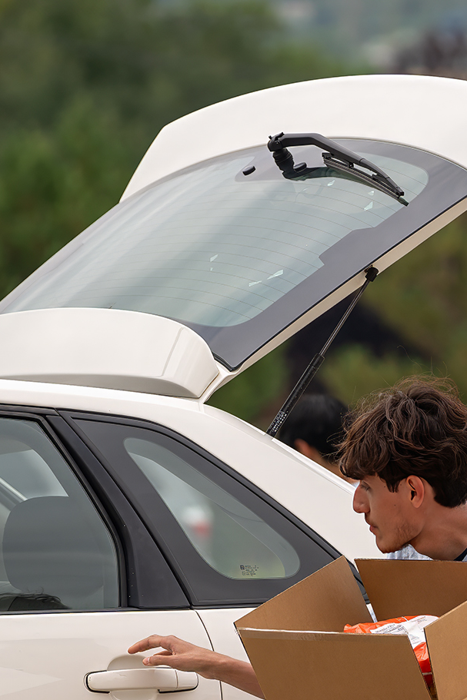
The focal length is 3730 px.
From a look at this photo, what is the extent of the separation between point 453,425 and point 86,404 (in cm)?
113

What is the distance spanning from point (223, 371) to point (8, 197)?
1736 inches

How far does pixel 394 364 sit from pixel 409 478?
41.6 meters

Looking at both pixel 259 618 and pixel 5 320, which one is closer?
pixel 259 618

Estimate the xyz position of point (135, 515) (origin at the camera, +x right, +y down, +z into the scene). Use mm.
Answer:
(-206, 351, 7868)

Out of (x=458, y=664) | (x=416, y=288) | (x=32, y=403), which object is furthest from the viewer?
(x=416, y=288)

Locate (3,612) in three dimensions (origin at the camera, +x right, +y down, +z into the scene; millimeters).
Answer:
(-465, 531, 7526)

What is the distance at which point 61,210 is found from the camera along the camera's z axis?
5170 centimetres

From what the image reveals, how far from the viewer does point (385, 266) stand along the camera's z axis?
8.66 meters

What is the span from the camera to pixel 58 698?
24.2ft

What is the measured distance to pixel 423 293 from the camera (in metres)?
49.1

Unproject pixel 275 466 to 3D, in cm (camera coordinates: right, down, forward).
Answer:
(9, 25, 813)

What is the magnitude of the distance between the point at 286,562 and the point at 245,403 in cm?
5024

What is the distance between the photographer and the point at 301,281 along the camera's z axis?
8.55 meters

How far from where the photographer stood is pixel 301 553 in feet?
26.2

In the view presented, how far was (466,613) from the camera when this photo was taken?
6575 millimetres

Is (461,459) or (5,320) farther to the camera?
(5,320)

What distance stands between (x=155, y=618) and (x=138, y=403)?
2.08 ft

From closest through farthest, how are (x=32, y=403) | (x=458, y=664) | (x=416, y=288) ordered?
(x=458, y=664) < (x=32, y=403) < (x=416, y=288)

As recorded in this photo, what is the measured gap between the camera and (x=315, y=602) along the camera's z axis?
23.9 ft

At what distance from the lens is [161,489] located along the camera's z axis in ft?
26.1

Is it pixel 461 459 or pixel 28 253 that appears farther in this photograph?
pixel 28 253

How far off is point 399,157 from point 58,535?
1719 millimetres
